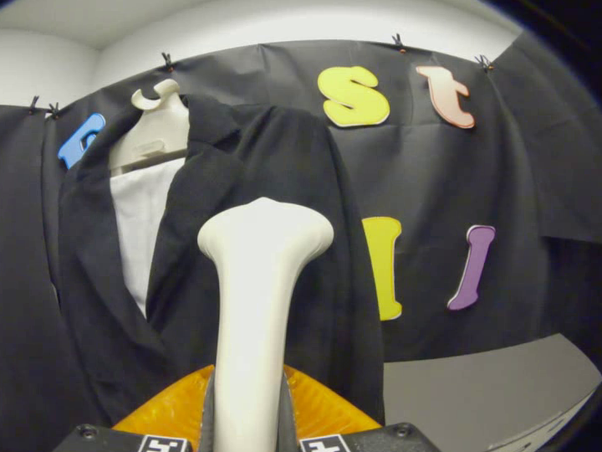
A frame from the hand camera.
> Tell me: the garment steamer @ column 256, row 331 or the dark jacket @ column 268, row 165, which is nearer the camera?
garment steamer
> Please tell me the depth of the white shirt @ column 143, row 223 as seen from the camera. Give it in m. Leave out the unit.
0.254
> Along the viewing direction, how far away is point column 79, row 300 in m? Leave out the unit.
0.236
